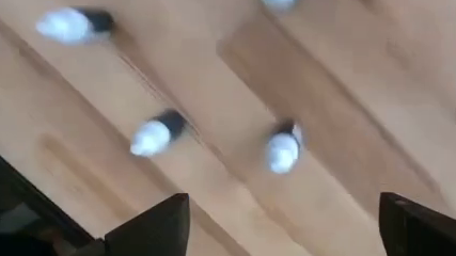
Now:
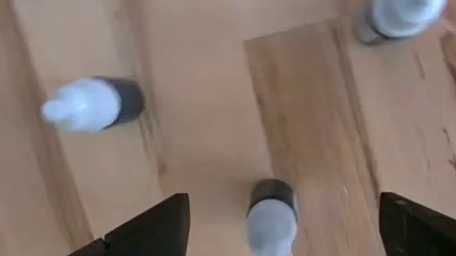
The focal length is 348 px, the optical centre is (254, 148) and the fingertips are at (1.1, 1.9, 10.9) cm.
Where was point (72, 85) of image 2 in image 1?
[140, 131]
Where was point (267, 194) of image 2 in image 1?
[275, 132]
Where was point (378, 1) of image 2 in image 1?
out of view
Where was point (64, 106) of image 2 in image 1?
[139, 146]
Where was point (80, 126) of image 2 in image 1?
[154, 152]
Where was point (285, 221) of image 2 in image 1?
[289, 146]
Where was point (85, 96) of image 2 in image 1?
[149, 136]
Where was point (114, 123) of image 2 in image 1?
[172, 141]
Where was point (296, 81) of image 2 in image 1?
[260, 58]
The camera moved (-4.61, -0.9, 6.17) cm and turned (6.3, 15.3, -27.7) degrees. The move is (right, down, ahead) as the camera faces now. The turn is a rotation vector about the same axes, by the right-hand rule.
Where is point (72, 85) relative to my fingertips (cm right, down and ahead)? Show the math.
Same point in image 1: (140, 131)
Lens distortion: small, but the point shifts too little to triangulate reliably
Estimated depth ≈ 10.7 cm
Right of the camera = (x − centre x) × depth ÷ focal length = (72 − 254) × 10.7 ÷ 348 = -5.6 cm
Down from the camera = (y − centre y) × depth ÷ focal length = (85 − 148) × 10.7 ÷ 348 = -1.9 cm
From the fingertips = (right, down, depth) − fingertips = (-5.6, -1.9, 10.7) − (1.1, 1.9, 10.9) = (-6.7, -3.8, -0.2) cm
If I closed now, would that point be between the fingertips? no
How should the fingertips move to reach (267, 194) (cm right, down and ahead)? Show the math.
Same point in image 1: (275, 132)
Lens distortion: small
Without the rotation = (275, 132) rotated by (-6.3, -15.3, 27.7) degrees = (180, 158)
Disparity in x = 180 − 267 = -87 px
Pixels from centre = 180 − 254 = -74 px
Depth = (focal length × move right − pixels from centre × move ahead) ÷ disparity = (348 × (-4.61) − (-74) × 6.17) ÷ (-87) = (-1604.28 − (-456.58)) ÷ (-87) = -1147.7 ÷ (-87) = 13.2 cm
Right of the camera = (x − centre x) × depth ÷ focal length = (267 − 254) × 13.2 ÷ 348 = 0.5 cm
Down from the camera = (y − centre y) × depth ÷ focal length = (194 − 148) × 13.2 ÷ 348 = 1.7 cm
From the fingertips = (right, down, depth) − fingertips = (0.5, 1.7, 13.2) − (1.1, 1.9, 10.9) = (-0.6, -0.2, 2.3) cm
If I closed now, would that point be between the fingertips? no
